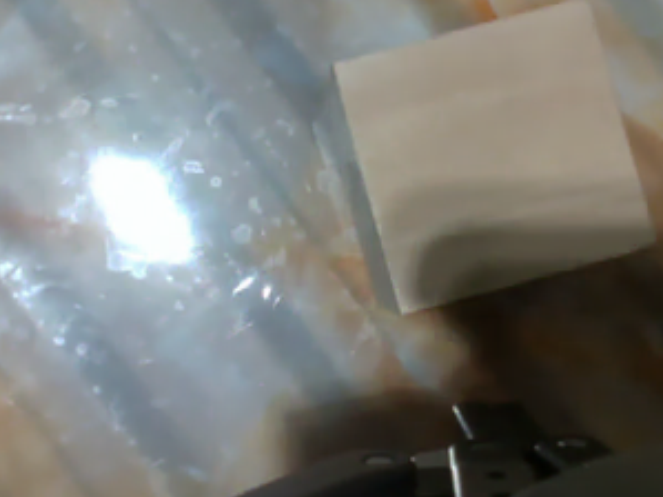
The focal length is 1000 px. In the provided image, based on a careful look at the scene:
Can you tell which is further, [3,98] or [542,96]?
[3,98]

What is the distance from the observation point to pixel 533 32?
0.225 metres

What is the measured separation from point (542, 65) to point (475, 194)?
3.3 cm

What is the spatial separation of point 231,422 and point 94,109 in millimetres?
95

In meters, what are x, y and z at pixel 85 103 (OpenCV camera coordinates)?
(-0.068, -0.040, 0.276)

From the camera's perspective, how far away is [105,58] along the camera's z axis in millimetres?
276

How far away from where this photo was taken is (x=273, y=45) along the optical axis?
0.915 ft

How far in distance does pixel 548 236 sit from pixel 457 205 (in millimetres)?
22

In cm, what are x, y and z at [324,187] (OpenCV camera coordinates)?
(-0.2, -1.7, 28.0)

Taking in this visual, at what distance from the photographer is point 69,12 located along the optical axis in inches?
10.85

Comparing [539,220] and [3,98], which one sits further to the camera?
[3,98]

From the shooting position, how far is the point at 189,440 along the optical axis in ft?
0.914

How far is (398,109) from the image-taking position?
0.223 metres

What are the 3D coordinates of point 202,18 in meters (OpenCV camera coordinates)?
(-0.036, -0.064, 0.278)

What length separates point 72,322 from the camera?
276mm

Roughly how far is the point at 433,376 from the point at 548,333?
0.035 m

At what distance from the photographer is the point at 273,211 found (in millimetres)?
279

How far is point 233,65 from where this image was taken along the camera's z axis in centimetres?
27.8

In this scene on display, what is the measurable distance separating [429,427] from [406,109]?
0.330 ft

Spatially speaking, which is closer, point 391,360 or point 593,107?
point 593,107
